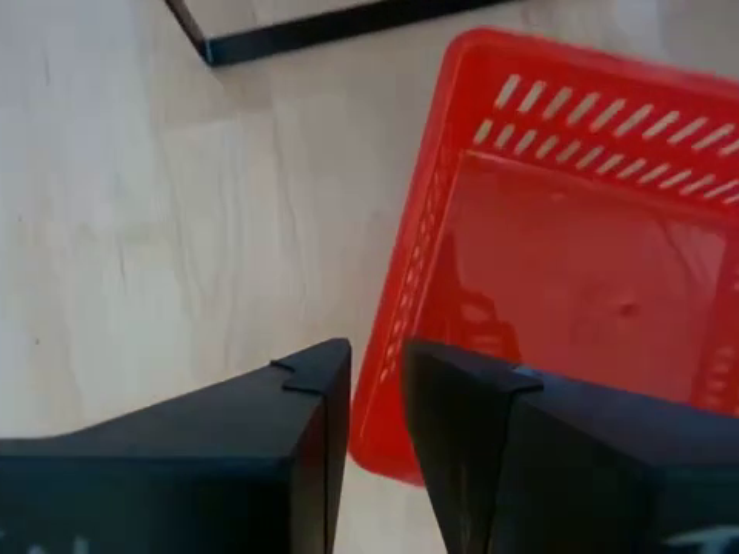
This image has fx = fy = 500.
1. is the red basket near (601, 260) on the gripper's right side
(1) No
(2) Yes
2
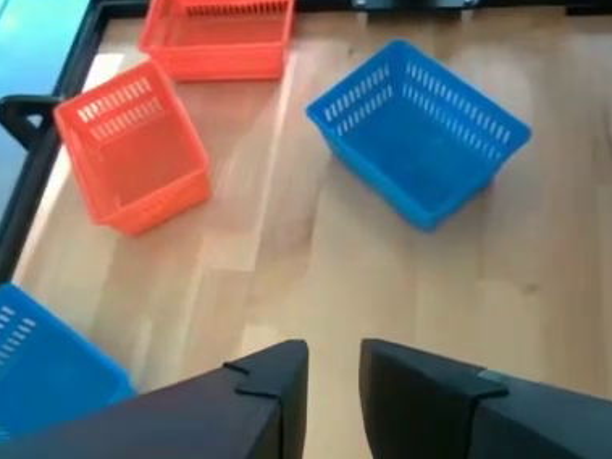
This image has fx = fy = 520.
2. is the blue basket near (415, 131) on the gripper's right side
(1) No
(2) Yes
2
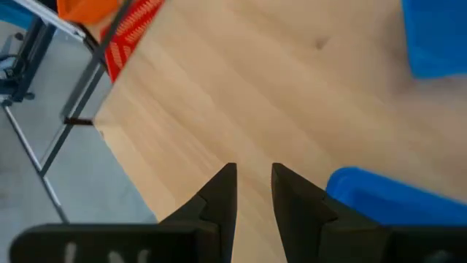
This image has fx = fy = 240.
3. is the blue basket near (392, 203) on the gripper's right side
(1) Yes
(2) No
1
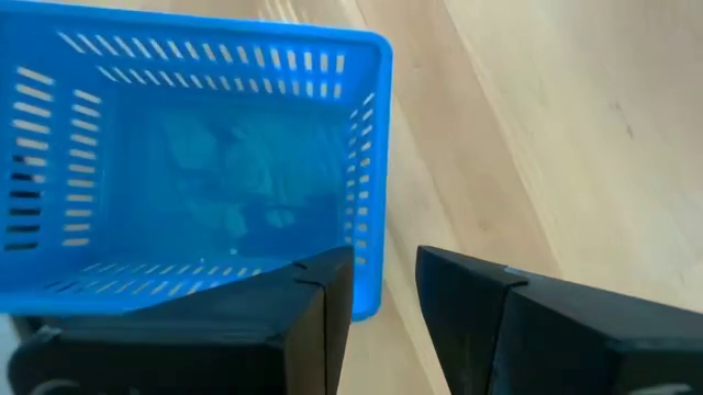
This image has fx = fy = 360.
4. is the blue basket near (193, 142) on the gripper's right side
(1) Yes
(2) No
2
